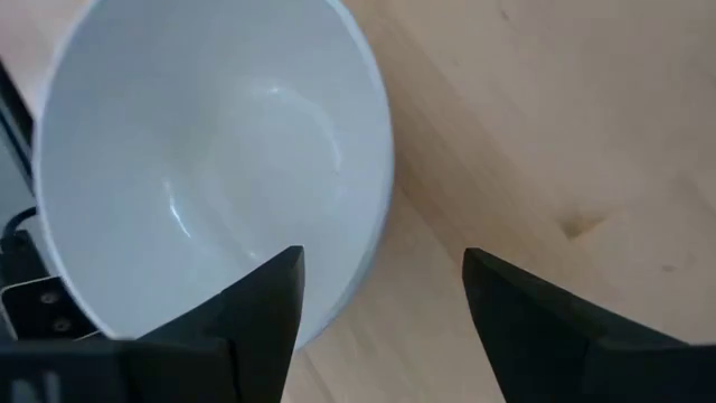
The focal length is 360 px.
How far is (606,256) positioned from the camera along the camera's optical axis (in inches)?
5.93

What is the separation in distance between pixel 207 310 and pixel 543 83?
160mm

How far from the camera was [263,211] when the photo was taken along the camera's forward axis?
174 mm

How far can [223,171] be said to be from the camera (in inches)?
6.96

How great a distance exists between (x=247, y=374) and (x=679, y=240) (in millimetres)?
170

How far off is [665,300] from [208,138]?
21.2cm

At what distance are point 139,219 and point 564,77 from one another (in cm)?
19.8

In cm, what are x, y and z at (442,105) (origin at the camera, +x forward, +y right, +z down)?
(17.1, 4.1, -4.5)

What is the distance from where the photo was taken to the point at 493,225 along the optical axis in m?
0.17

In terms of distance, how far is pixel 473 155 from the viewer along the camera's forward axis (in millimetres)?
167

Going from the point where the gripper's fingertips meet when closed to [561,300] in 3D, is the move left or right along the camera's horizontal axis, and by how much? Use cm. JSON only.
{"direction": "right", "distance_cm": 2.9}

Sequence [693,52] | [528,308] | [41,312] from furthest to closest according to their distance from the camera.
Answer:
[41,312] > [693,52] > [528,308]

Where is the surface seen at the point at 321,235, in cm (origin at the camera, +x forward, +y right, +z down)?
(16.1, -1.6, 1.6)

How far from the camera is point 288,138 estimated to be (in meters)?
0.17

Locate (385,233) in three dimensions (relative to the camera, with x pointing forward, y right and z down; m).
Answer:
(0.181, 0.015, 0.017)

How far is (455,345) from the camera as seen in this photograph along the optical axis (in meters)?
0.17

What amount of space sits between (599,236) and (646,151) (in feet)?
0.13

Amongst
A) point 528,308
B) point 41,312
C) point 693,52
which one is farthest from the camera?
point 41,312

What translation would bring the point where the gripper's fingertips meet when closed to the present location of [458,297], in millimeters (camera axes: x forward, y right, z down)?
(61, 38, 27)

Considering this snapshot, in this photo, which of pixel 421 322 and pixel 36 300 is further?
pixel 36 300

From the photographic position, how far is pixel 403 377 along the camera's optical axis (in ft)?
0.59

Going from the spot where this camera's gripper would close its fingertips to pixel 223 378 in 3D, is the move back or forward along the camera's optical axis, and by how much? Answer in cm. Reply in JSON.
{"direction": "back", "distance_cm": 5.8}

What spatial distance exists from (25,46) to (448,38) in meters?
0.31

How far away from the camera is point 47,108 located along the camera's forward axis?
14.2cm

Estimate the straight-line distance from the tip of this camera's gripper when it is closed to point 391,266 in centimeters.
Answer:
7.3
